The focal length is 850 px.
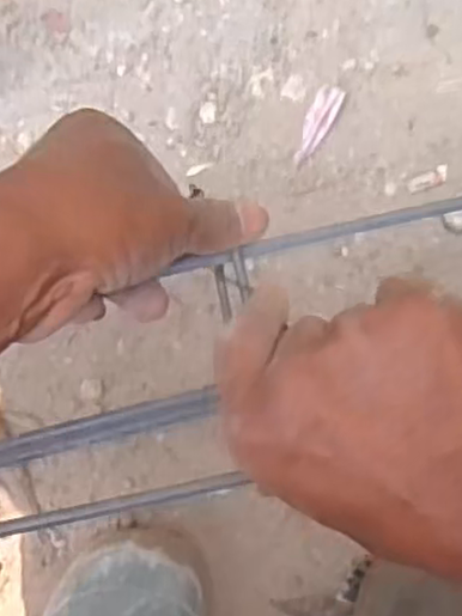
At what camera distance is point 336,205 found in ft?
1.850

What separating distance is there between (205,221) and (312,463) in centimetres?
12.5

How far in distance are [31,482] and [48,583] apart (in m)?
0.064

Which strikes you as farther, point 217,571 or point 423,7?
point 423,7

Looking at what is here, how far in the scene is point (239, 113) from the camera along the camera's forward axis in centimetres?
57.0

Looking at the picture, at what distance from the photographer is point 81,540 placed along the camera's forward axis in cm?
53.2

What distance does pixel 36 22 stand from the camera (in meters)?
0.575

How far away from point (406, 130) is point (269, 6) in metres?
0.122

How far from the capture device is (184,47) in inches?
22.73

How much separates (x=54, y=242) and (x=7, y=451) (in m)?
0.122

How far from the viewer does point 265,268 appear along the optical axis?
554 millimetres

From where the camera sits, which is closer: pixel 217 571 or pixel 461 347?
pixel 461 347

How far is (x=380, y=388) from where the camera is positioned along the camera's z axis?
0.257 metres

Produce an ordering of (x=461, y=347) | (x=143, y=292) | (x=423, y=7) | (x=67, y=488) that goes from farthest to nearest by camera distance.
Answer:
1. (x=423, y=7)
2. (x=67, y=488)
3. (x=143, y=292)
4. (x=461, y=347)

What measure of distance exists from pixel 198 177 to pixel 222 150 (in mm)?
25

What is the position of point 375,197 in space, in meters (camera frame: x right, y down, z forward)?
(0.095, -0.072, 0.564)

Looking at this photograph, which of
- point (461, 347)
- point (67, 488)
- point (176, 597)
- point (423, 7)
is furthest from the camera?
point (423, 7)

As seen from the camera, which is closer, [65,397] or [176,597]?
[176,597]

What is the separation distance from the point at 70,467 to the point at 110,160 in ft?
0.924

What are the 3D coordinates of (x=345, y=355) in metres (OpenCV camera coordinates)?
(0.035, 0.015, 0.260)

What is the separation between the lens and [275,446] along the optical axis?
10.44 inches

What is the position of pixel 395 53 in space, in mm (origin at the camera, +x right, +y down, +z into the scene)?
(111, -170, 584)

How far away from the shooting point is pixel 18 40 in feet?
1.874
